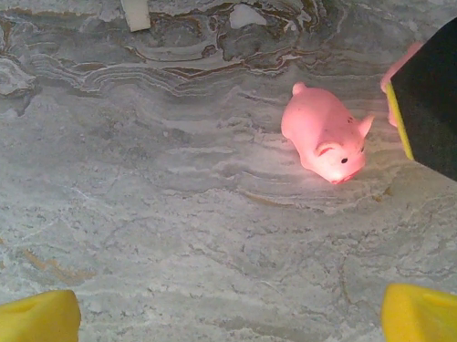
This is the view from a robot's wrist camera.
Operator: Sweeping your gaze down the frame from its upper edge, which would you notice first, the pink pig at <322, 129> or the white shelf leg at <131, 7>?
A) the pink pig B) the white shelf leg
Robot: B) the white shelf leg
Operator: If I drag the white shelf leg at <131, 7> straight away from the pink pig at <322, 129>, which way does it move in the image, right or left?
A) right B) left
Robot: B) left
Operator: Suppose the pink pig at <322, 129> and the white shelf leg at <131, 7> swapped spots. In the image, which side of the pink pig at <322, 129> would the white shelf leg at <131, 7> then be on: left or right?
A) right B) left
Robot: A) right
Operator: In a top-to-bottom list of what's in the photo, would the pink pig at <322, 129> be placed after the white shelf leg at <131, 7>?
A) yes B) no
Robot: A) yes
